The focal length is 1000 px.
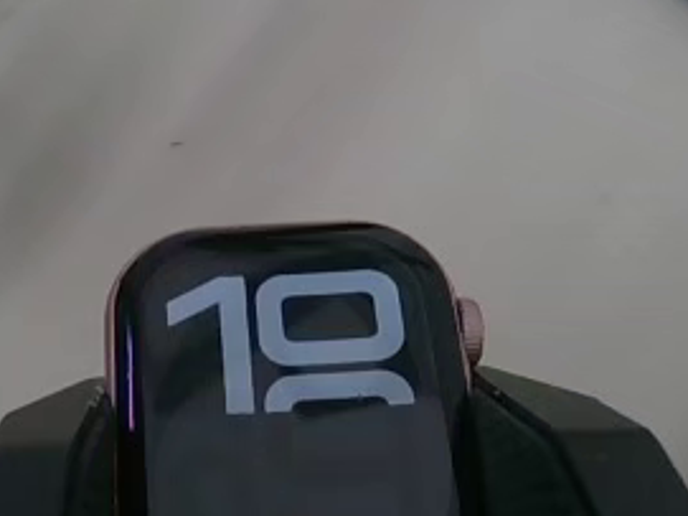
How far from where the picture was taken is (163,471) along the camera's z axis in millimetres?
90

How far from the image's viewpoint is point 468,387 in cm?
9.8

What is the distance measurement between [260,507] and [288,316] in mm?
20

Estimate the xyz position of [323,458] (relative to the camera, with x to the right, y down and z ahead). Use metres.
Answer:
(-0.002, 0.018, 0.091)

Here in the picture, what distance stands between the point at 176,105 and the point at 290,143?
0.033 meters

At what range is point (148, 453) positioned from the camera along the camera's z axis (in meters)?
0.091

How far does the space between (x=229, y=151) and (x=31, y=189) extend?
52mm

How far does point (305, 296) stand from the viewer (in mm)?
100

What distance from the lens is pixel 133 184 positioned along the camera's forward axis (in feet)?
0.709

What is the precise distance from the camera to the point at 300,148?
0.669ft

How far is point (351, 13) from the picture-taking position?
21.4 cm

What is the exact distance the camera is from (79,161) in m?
0.225

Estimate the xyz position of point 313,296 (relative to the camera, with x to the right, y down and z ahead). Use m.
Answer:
(-0.003, 0.004, 0.100)

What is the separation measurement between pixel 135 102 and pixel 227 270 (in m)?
0.135

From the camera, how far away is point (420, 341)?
0.099 m

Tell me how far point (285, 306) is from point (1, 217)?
147 millimetres

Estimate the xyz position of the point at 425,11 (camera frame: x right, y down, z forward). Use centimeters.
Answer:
(1.6, -4.9, 20.7)
